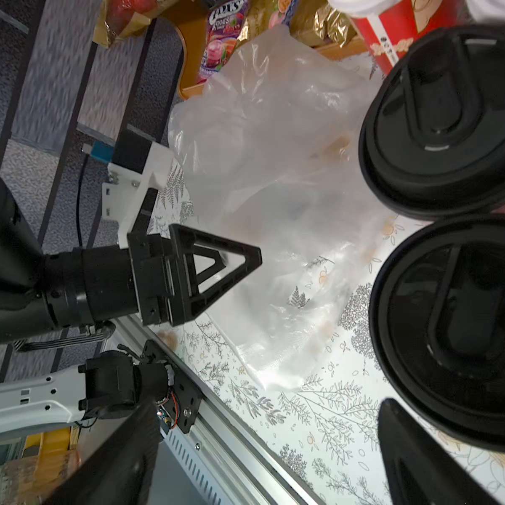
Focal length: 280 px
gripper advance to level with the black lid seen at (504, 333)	0.8 in
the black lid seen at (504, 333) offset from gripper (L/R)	right: 3.4 in
